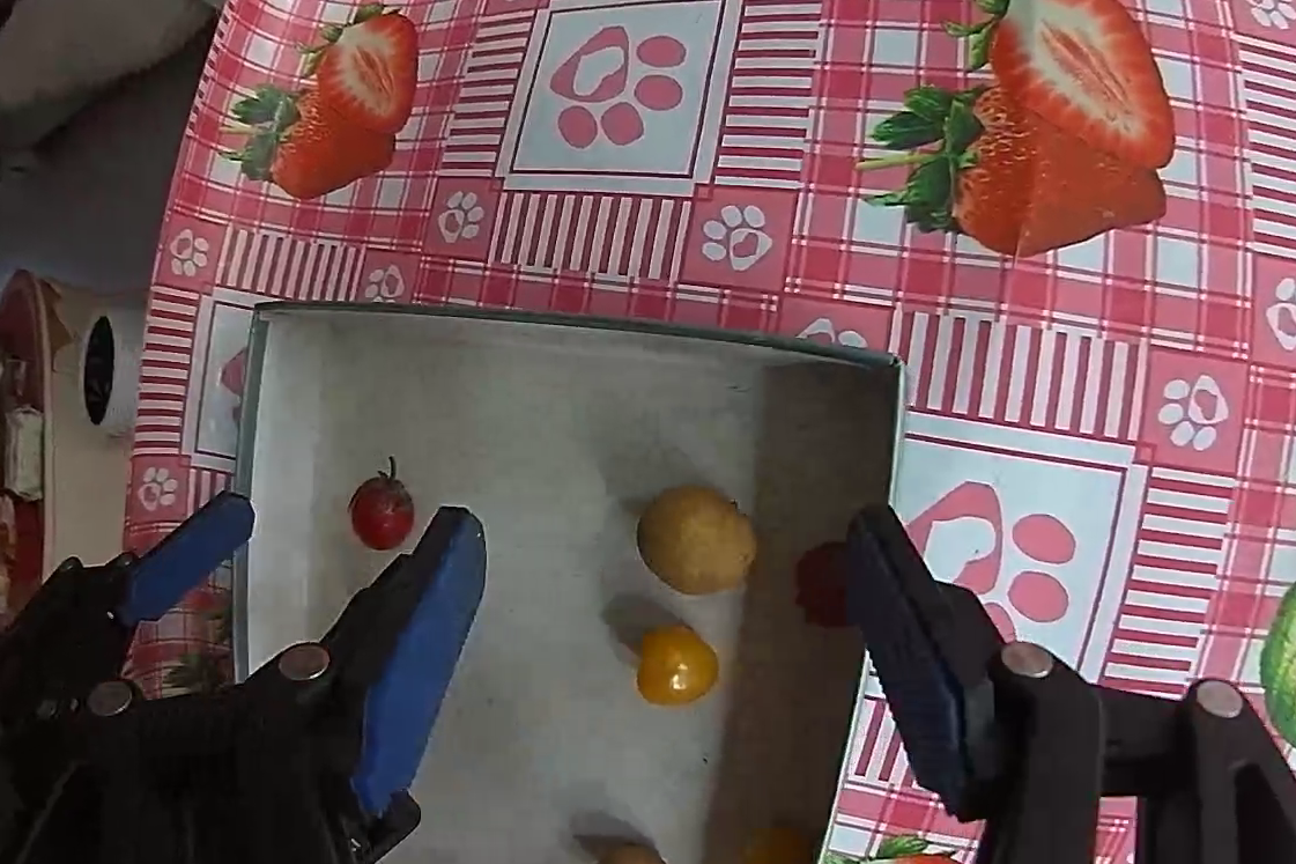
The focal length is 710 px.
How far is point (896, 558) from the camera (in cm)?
9.6
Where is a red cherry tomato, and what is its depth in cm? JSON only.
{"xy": [380, 512], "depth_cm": 20.3}
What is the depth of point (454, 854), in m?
0.20
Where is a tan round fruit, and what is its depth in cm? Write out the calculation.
Position in the image: (695, 538)
Opposite edges: (636, 540), (756, 540)
Apparent span = 756 - 636 = 120 px
Physical span ≈ 2.9 cm
Distance from the camera = focal length * physical span / apparent span = 710 * 2.9 / 120 = 17.2 cm
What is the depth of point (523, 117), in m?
0.23
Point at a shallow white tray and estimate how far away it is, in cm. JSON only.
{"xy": [565, 334], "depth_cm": 18.2}
